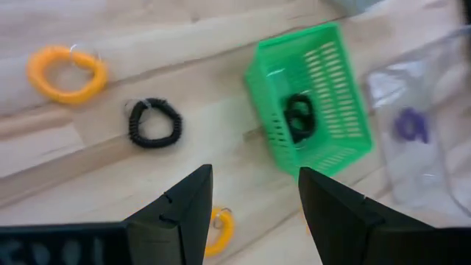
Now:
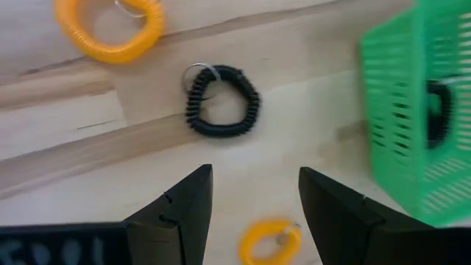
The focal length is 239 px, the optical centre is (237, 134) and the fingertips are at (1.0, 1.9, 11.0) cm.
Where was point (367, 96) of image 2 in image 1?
[258, 109]
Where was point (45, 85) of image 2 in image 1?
[16, 124]
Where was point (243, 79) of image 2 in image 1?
[167, 105]
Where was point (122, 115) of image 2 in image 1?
[79, 140]
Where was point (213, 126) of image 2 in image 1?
[150, 140]
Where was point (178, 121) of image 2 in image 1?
[123, 139]
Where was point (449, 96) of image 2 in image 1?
[310, 102]
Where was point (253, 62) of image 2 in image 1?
[173, 94]
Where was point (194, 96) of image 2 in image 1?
[133, 119]
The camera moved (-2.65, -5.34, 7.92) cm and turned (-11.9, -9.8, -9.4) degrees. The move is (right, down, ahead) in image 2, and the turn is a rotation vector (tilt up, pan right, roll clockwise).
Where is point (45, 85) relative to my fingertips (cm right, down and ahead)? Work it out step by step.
Same point in image 1: (16, 124)
Lens distortion: small
With the camera's turn undone = (16, 124) rotated by (11.9, 9.8, 9.4) degrees = (83, 48)
Parallax in x = 83 - 45 = 38 px
Pixels from centre = 83 - 237 = -154 px
Depth = (focal length · move right - pixels from centre · move ahead) / parallax = (239 · (-2.65) - (-154) · 7.92) / 38 = (-633.35 - (-1219.68)) / 38 = 586.33 / 38 = 15.4 cm
Right of the camera ≈ -12.6 cm
Down from the camera ≈ -3.2 cm
Offset = (right, down, depth) - fingertips = (-12.6, -3.2, 15.4) - (1.0, 1.9, 11.0) = (-13.6, -5.1, 4.4) cm
Would closing now pinch that exact spot? no
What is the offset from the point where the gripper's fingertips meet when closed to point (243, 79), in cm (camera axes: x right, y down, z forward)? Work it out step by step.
Same point in image 1: (167, 105)
Lens distortion: small
With the camera's turn undone = (167, 105) rotated by (11.9, 9.8, 9.4) degrees = (217, 46)
Parallax in y = 46 - 79 = -33 px
Pixels from centre = 46 - 134 = -88 px
Depth = (focal length · move down - pixels from centre · move ahead) / parallax = (239 · (-5.34) - (-88) · 7.92) / (-33) = (-1276.26 - (-696.96)) / (-33) = -579.3 / (-33) = 17.6 cm
Right of the camera = (x - centre x) · depth / focal length = (243 - 237) · 17.6 / 239 = 0.4 cm
Down from the camera = (y - centre y) · depth / focal length = (79 - 134) · 17.6 / 239 = -4.1 cm
Offset = (right, down, depth) - fingertips = (0.4, -4.1, 17.6) - (1.0, 1.9, 11.0) = (-0.6, -6.0, 6.6) cm
Would closing now pinch that exact spot? no
